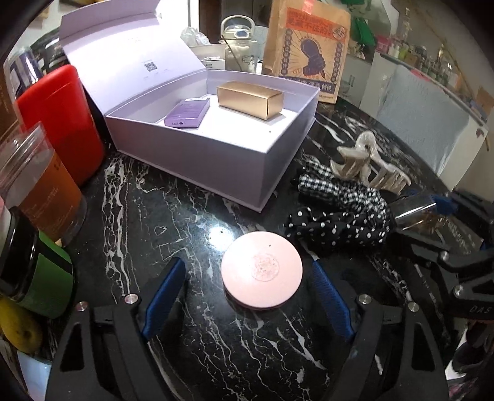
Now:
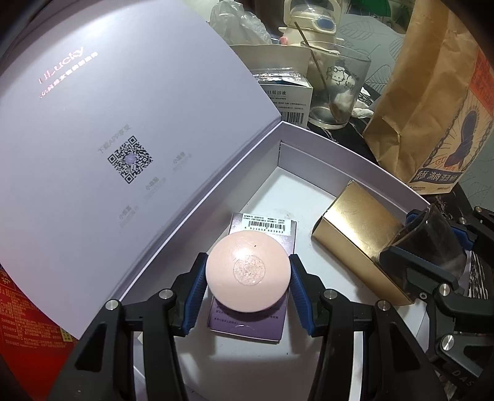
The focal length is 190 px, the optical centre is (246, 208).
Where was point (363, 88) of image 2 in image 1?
hidden
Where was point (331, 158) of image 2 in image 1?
[227, 78]
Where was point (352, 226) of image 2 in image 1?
[230, 86]
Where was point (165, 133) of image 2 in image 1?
[162, 63]
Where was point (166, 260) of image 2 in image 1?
[153, 97]
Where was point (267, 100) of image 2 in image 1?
[200, 62]
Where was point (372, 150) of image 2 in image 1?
hidden
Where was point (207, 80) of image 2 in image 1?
[177, 53]
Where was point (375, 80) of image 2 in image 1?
hidden
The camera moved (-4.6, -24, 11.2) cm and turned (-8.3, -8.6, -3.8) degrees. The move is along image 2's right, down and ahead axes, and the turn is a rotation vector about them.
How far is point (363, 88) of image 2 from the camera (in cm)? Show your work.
Same point in image 1: hidden, so can't triangulate
Depth ≈ 30.1 cm
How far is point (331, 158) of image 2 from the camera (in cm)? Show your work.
Same point in image 1: (227, 78)
Lens distortion: too large to triangulate
Depth ≈ 14.0 cm
